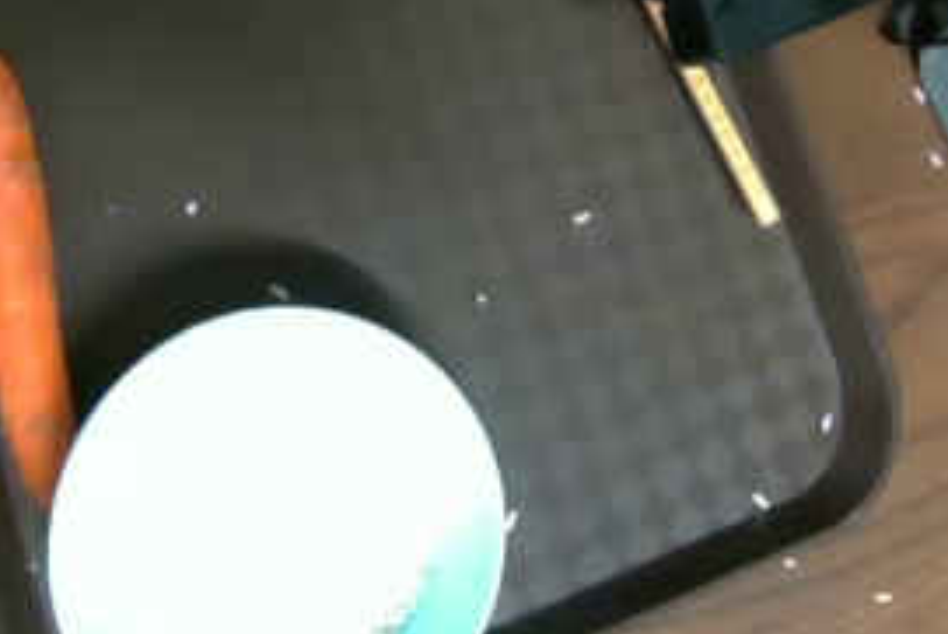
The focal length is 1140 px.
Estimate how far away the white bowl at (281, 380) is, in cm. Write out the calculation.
Physical size ≈ 11.9 cm
Edges: (50, 542), (501, 542)
Apparent size = 501 − 50 = 451 px
Distance from the camera = focal length × physical size ÷ apparent size = 1140 × 11.9 ÷ 451 = 30.1 cm
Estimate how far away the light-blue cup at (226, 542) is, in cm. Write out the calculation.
Physical size ≈ 11.9 cm
Edges: (50, 542), (501, 542)
Apparent size = 501 − 50 = 451 px
Distance from the camera = focal length × physical size ÷ apparent size = 1140 × 11.9 ÷ 451 = 30.1 cm
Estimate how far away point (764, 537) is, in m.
0.385
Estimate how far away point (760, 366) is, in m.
0.400
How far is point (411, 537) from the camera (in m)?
0.334
